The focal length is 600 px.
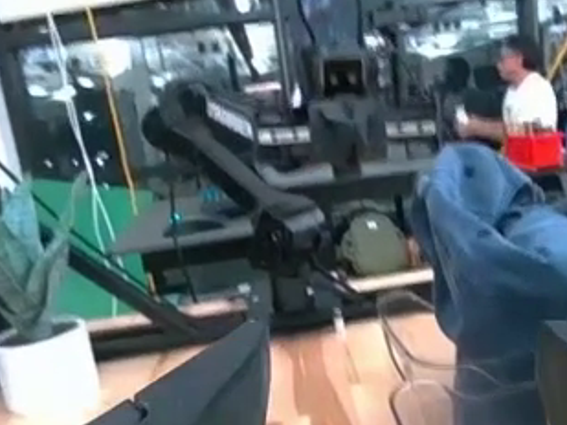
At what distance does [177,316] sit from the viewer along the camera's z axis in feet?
2.571

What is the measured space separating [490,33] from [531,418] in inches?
158.27

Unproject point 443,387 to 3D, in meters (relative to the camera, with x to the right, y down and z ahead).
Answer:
(0.104, 0.114, 0.370)

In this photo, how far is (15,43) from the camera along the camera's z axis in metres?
4.214

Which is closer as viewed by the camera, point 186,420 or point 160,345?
point 186,420

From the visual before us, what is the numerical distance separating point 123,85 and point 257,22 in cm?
101.7

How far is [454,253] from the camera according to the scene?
39.5 cm

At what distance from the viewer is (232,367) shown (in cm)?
8.5

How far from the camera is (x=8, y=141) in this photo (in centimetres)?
413.2

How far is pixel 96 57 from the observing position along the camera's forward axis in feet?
14.030

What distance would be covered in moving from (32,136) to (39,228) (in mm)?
3771

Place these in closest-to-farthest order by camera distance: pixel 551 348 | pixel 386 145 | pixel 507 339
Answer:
pixel 551 348 < pixel 507 339 < pixel 386 145

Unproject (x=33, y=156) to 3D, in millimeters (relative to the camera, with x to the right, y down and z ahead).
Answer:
(-1613, -357, 4139)

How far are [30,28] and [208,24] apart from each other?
1189 millimetres

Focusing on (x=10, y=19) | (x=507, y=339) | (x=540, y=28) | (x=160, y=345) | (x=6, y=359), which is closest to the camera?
(x=507, y=339)

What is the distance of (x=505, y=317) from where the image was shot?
1.219ft

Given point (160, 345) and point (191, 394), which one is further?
point (160, 345)

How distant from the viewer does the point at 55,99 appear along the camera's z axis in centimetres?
414.4

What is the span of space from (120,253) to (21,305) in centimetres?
54.9

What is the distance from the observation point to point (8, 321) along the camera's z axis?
73.5 cm

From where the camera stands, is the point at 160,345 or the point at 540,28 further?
the point at 540,28

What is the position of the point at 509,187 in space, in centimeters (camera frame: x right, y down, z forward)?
(19.3, -2.1, 48.9)

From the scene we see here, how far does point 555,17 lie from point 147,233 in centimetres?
360.3
